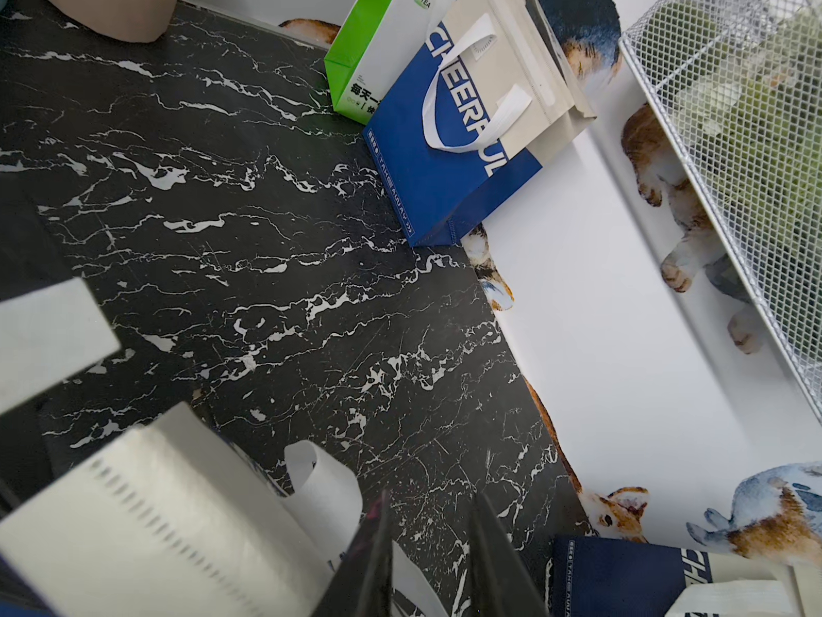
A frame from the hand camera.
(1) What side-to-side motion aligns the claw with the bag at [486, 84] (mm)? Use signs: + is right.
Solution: 60
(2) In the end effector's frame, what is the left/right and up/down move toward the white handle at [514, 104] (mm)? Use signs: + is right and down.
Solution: 87, -111
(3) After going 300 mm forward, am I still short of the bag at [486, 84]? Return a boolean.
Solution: True
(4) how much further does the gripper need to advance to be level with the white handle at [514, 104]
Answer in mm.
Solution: 380
